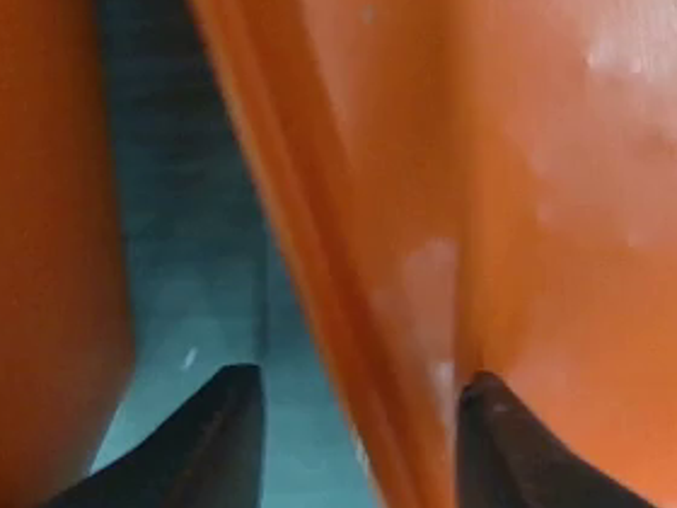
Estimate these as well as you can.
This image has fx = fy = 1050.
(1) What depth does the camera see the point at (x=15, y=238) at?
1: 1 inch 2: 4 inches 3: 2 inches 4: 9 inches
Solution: 2: 4 inches
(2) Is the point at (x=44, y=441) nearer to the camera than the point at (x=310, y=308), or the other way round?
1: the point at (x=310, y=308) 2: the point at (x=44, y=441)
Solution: 2: the point at (x=44, y=441)
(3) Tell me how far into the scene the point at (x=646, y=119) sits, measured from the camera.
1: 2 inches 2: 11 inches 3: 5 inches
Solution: 3: 5 inches
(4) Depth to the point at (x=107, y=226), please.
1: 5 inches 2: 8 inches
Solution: 1: 5 inches
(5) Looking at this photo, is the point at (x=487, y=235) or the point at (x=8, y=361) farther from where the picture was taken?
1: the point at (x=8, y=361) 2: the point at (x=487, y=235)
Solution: 2: the point at (x=487, y=235)
